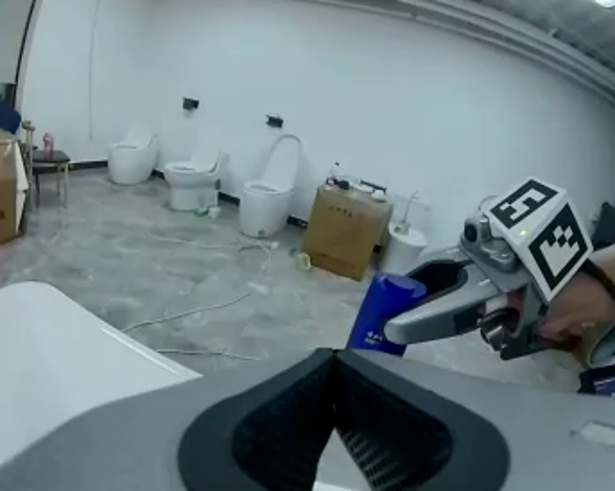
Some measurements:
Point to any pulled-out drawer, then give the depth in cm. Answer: I can't see the pulled-out drawer here.
